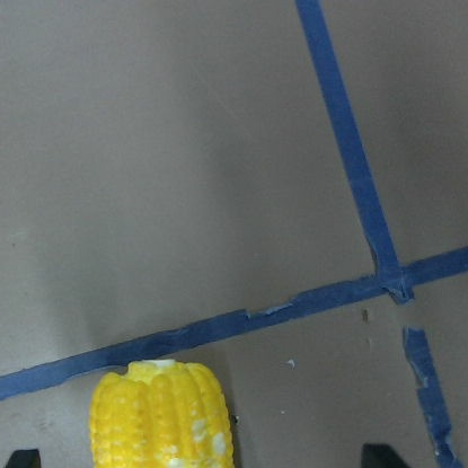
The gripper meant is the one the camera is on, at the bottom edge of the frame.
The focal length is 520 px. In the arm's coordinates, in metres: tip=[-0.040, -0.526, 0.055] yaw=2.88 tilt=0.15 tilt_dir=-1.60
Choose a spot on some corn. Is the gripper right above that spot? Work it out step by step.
Corn: pixel (161, 448)
Spot straight below the gripper: (195, 448)
Error right in the picture ≈ -0.010 m
Error up in the picture ≈ 0.000 m
Picture right, in the arm's axes = (cos(yaw), sin(yaw)) = (cos(2.88), sin(2.88)) = (-0.966, 0.259)
Picture up, in the arm's axes = (-sin(yaw), cos(yaw)) = (-0.259, -0.966)
Move = error right × picture right + error up × picture up = -0.010 × (-0.966, 0.259) + 0.000 × (-0.259, -0.966) = (0.010, -0.003) m
New position = tip + move = (-0.040, -0.526) + (0.010, -0.003) = (-0.030, -0.529) m
Length of the move = √(0.010² + (-0.003)²) = 0.010 m
Lined up (within 0.02 m)? 0.010 < 0.02, so yes
